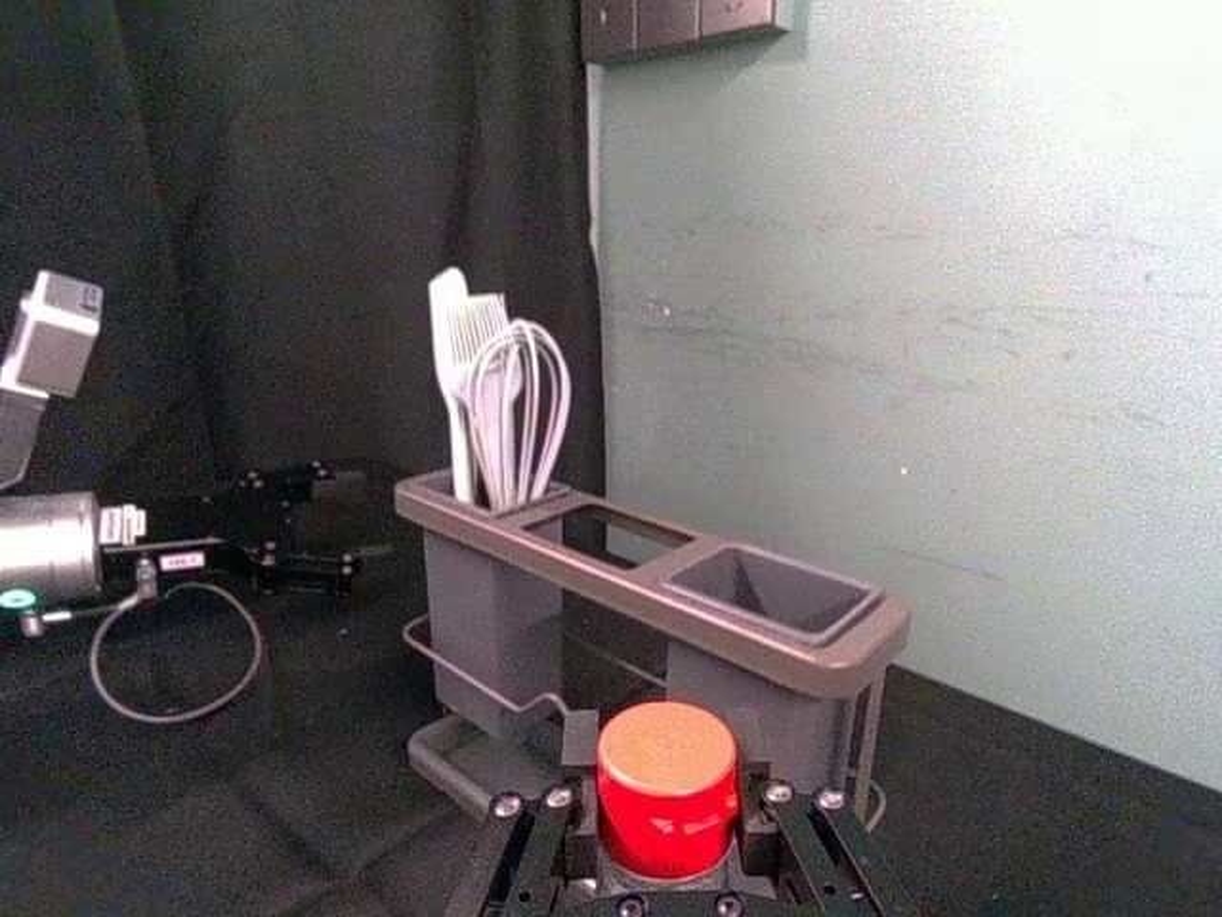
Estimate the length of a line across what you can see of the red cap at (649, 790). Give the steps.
Actual size ≈ 2.5 cm
Opposite edges: (596, 790), (739, 790)
Apparent size = 739 - 596 = 143 px
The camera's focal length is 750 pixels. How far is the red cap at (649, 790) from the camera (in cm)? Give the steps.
Depth = focal length * actual size / apparent size = 750 * 2.5 / 143 = 13.1 cm
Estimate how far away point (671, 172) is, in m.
0.883
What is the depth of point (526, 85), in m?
0.889
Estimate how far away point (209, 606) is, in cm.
56.7
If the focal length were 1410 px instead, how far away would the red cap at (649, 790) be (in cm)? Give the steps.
Depth = focal length * actual size / apparent size = 1410 * 2.5 / 143 = 24.7 cm
